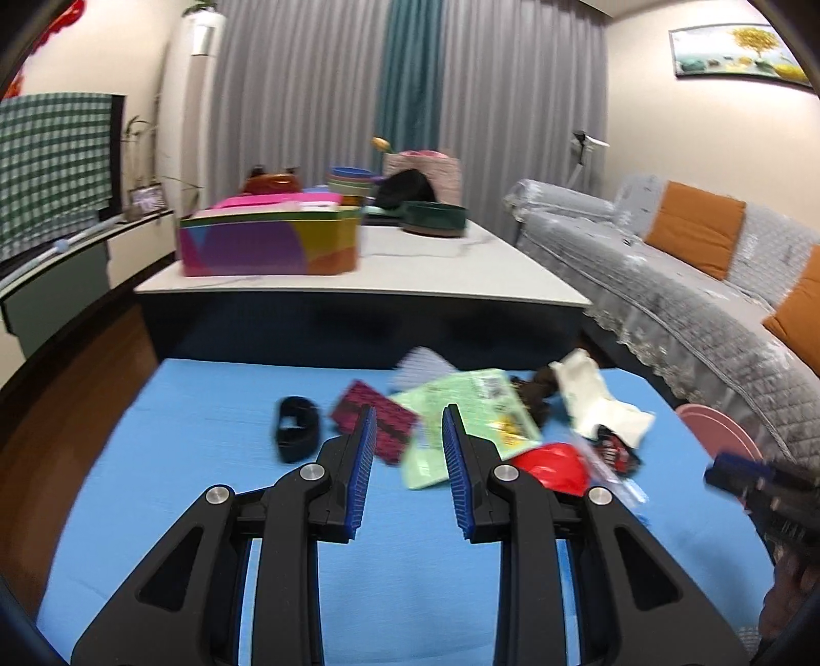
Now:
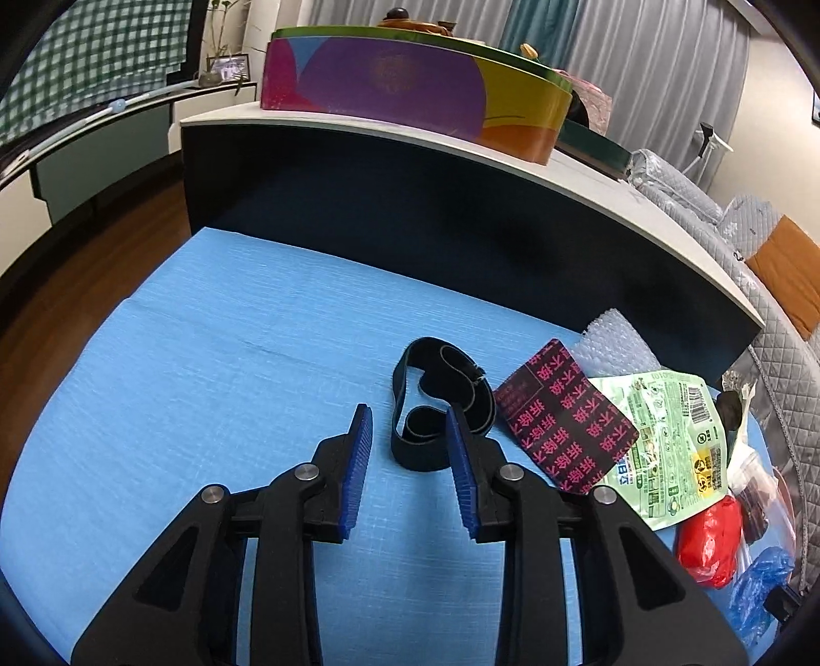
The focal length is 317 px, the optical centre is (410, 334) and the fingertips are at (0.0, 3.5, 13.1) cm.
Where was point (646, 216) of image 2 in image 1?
[447, 274]
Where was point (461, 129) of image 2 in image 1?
[295, 268]
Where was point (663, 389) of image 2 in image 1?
[453, 386]
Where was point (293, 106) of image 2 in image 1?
[200, 274]
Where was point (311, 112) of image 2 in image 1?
[211, 277]
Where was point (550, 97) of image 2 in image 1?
[341, 228]
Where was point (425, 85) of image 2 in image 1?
[268, 248]
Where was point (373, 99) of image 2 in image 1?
[243, 261]
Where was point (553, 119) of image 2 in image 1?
[350, 240]
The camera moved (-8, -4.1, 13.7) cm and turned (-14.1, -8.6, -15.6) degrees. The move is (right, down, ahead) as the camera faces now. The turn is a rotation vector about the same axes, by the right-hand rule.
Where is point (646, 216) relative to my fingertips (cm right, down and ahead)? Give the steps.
In image 1: (447, 274)
Lens distortion: too large to triangulate
Estimated depth ≈ 21.3 cm
Right of the camera ≈ 21.4 cm
Down from the camera ≈ -10.6 cm
Offset = (right, down, depth) - fingertips = (21.4, -10.6, 21.3) - (0.0, 3.5, 13.1) = (21.4, -14.1, 8.2) cm
Would the fingertips close on that exact spot? no
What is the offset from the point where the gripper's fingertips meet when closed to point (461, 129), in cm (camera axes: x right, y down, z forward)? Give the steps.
In image 1: (295, 268)
Lens distortion: too large to triangulate
Estimated depth ≈ 18.0 cm
Right of the camera ≈ 3.4 cm
Down from the camera ≈ -13.9 cm
Offset = (right, down, depth) - fingertips = (3.4, -13.9, 18.0) - (0.0, 3.5, 13.1) = (3.4, -17.4, 4.9) cm
Would the fingertips close on that exact spot? no
